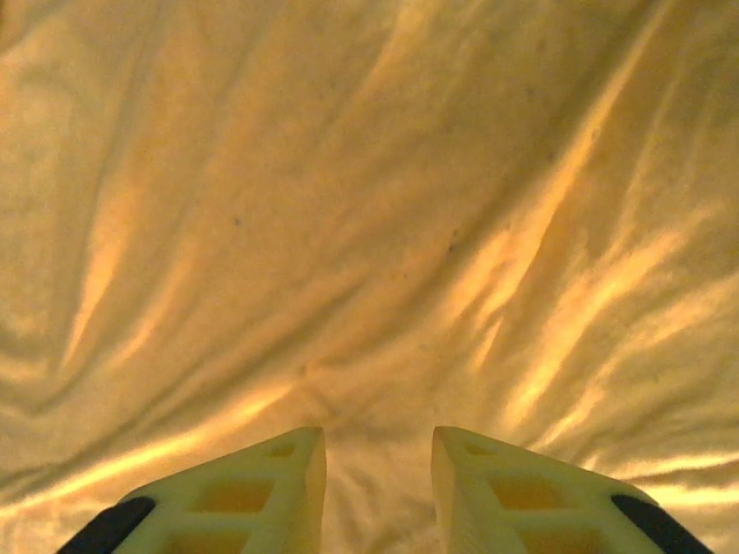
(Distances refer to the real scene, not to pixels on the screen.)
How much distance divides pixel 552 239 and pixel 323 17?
0.13m

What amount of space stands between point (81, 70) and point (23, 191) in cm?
7.7

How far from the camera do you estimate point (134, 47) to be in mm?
214

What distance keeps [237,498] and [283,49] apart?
182mm

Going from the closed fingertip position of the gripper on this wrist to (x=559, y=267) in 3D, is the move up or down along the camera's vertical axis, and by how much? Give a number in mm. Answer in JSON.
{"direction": "up", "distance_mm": 40}

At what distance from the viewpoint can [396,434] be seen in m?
0.21

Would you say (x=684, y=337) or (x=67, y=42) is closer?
(x=684, y=337)

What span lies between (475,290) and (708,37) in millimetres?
116

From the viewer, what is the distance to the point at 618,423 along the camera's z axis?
0.18m

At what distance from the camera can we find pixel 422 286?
192mm

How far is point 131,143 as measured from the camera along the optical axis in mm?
224

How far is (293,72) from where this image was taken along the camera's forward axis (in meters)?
0.19

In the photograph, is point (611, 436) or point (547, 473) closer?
point (547, 473)

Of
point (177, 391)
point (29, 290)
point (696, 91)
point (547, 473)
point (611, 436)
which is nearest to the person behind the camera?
point (547, 473)

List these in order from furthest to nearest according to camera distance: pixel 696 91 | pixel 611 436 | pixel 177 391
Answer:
pixel 177 391 → pixel 611 436 → pixel 696 91

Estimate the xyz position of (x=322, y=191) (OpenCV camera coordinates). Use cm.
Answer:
(-2.1, -4.0, 19.9)

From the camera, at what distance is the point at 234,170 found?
8.24 inches

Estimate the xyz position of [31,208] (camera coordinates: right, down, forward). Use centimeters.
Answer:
(-19.0, -4.1, 25.0)

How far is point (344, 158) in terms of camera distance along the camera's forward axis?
0.19 meters

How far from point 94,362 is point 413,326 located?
18.8 centimetres

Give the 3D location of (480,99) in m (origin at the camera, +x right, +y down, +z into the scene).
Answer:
(0.042, -0.070, 0.173)

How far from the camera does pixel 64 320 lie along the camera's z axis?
25.7cm

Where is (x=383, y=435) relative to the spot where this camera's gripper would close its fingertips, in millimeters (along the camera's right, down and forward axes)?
(4, 37, 116)

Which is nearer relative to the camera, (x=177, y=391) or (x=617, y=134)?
(x=617, y=134)

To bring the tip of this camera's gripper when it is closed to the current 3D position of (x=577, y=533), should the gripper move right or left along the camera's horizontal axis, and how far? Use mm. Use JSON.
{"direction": "right", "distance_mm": 26}

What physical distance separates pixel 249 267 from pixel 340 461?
103 millimetres

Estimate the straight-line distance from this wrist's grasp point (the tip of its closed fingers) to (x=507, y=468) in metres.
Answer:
0.03
